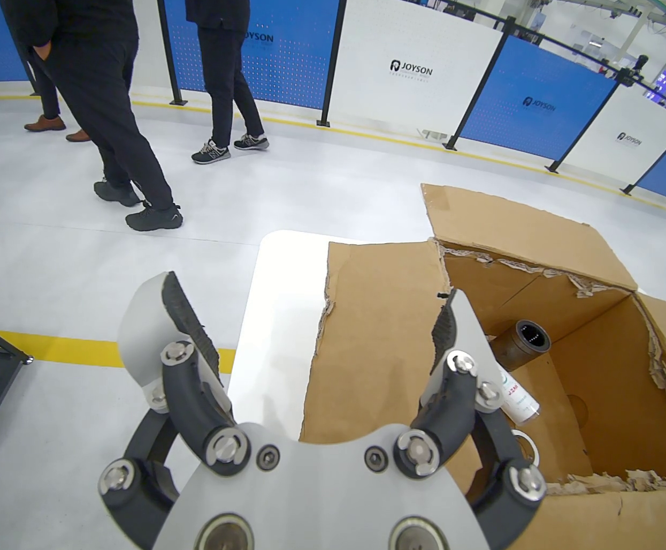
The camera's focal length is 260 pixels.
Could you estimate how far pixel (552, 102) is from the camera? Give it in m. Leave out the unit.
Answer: 2.52
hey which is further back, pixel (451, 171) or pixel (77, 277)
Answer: pixel (451, 171)
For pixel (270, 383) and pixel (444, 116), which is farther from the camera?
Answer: pixel (444, 116)
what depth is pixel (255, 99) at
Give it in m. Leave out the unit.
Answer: 2.39
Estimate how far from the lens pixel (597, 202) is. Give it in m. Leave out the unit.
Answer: 2.95
